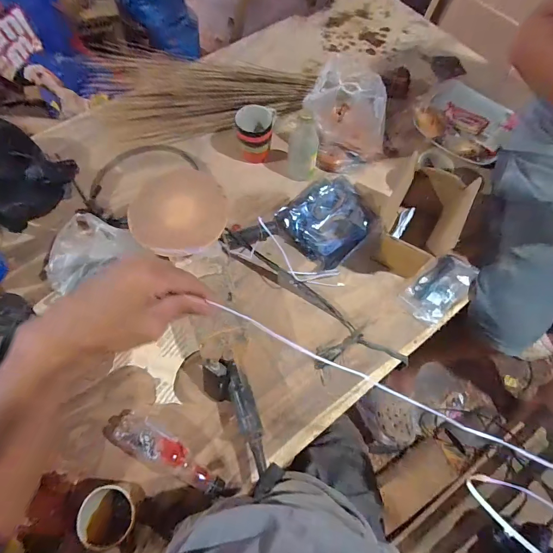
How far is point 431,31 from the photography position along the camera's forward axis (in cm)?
104.5

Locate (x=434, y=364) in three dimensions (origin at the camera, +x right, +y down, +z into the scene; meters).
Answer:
(0.651, 0.366, 1.367)

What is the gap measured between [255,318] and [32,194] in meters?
0.555

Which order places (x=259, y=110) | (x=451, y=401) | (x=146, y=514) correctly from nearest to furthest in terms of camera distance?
(x=146, y=514), (x=259, y=110), (x=451, y=401)

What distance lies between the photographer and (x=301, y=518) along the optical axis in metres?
0.392

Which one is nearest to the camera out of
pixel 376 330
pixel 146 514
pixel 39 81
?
pixel 146 514

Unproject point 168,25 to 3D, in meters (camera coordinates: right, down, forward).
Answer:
(-0.497, -1.155, 1.520)

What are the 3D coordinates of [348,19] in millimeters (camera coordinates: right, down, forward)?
(224, -803, 1035)

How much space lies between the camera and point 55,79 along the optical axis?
1482mm

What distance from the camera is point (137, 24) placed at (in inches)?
60.84

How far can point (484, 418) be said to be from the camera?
130.2 cm

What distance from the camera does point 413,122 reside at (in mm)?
843

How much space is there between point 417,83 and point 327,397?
88.0 centimetres

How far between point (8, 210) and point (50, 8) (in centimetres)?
125.2

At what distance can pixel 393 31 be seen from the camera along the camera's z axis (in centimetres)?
103.3

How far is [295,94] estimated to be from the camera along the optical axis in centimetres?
85.7

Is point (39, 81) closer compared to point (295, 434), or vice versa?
point (295, 434)

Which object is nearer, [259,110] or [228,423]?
[228,423]

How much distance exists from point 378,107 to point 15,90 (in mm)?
1778

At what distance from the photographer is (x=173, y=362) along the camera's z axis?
2.106 feet

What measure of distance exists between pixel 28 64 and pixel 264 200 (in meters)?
1.404

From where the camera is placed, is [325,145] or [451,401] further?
[451,401]

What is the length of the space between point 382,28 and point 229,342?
109.0 cm
